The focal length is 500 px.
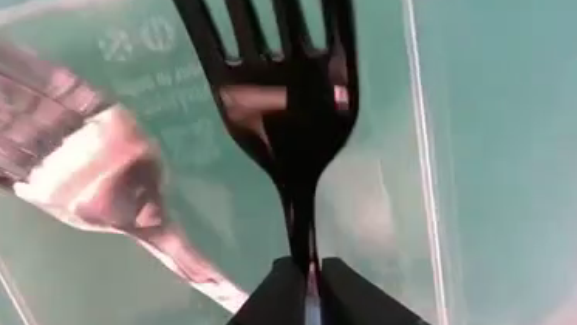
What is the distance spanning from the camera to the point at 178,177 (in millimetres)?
149

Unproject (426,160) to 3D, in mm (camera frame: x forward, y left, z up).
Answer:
(164, -44, 0)

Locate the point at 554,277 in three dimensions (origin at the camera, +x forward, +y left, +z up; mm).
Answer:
(178, -93, -41)

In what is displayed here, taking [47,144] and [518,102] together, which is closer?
[47,144]

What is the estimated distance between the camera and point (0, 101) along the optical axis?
13.8 centimetres

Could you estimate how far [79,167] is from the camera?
0.466 ft

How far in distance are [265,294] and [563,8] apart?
14.0 cm

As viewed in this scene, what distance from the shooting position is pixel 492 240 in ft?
0.56

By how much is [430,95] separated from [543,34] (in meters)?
0.04

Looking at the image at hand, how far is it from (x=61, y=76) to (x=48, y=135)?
0.02 meters

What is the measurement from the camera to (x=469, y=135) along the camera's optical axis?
165 mm

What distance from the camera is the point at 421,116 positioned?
16.1 centimetres

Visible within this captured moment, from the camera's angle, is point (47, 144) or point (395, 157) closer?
point (47, 144)

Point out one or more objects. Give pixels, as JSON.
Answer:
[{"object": "fork", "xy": [283, 84]}]

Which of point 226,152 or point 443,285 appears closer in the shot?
point 226,152

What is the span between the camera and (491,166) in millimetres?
168

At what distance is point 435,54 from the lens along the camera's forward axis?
0.522 feet

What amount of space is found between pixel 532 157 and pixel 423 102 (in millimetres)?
43
